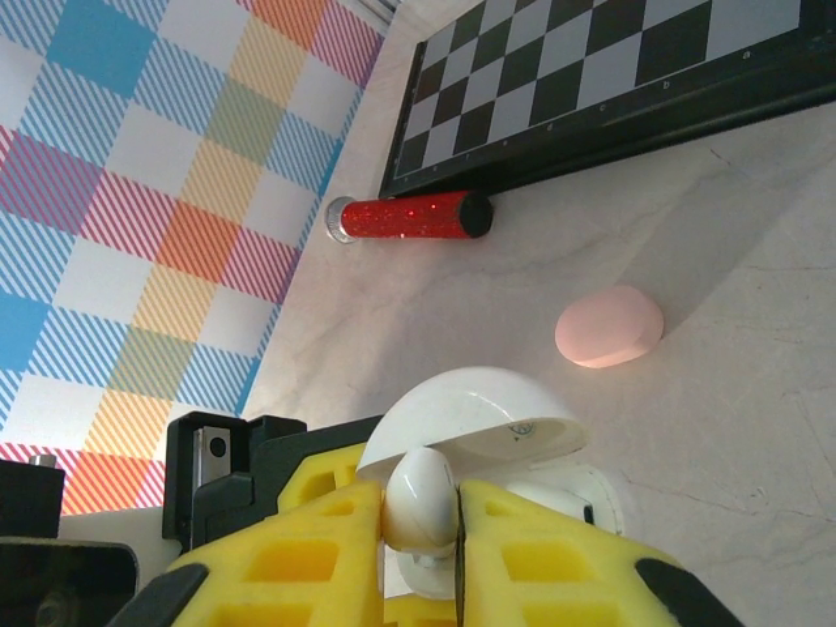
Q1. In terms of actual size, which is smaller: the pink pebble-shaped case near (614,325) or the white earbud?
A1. white earbud

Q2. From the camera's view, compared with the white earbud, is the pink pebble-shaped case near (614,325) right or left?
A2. right

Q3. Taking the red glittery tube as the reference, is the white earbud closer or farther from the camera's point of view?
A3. closer

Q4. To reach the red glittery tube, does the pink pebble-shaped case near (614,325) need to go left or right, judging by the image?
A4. left

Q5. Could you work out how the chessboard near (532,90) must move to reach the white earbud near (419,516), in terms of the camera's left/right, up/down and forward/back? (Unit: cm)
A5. 8.7 to the left / 19.4 down / 29.6 back

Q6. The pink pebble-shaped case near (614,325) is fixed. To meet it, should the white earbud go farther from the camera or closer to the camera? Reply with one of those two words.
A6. farther

